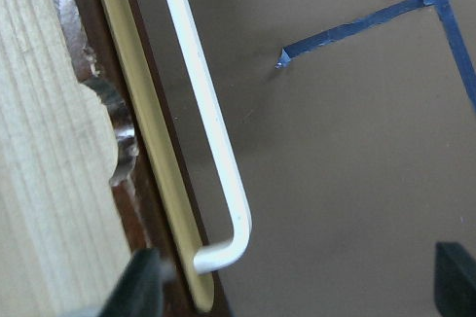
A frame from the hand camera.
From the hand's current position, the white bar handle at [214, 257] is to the left.
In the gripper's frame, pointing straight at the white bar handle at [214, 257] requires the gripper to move down.
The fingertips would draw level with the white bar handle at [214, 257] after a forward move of 5 cm.
